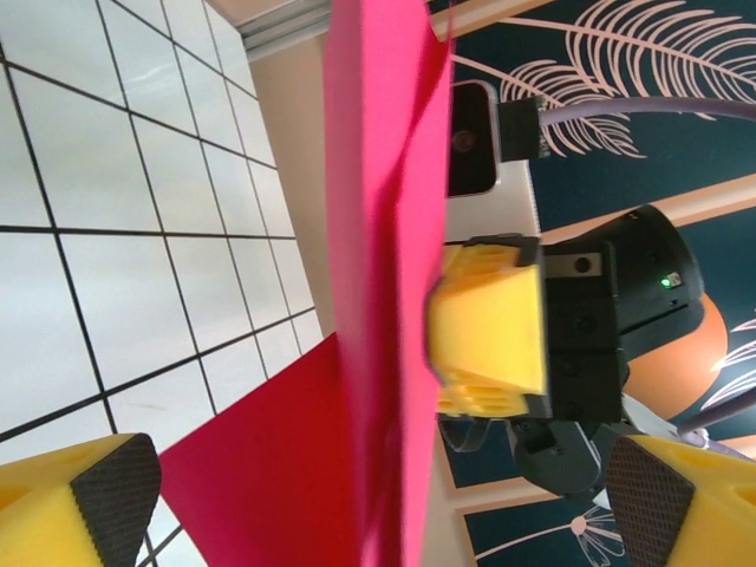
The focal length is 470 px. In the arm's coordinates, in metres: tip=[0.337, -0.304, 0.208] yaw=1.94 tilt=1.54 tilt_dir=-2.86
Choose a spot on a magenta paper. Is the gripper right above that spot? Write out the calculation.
Magenta paper: pixel (378, 178)
Spot straight below the gripper: (382, 456)
Gap right in the picture ≈ -0.048 m
Gap up in the picture ≈ 0.021 m
Picture right, in the arm's axes = (cos(yaw), sin(yaw)) = (cos(1.94), sin(1.94)) = (-0.361, 0.933)
Picture up, in the arm's axes = (-sin(yaw), cos(yaw)) = (-0.933, -0.361)
Move = gap right * picture right + gap up * picture up = -0.048 * (-0.361, 0.933) + 0.021 * (-0.933, -0.361) = (-0.002, -0.052) m
Target = tip + move = (0.337, -0.304) + (-0.002, -0.052) = (0.335, -0.356) m
Distance to move = sqrt((-0.002)^2 + (-0.052)^2) = 0.052 m
Lined up (within 0.02 m)? 0.052 >= 0.02, so no
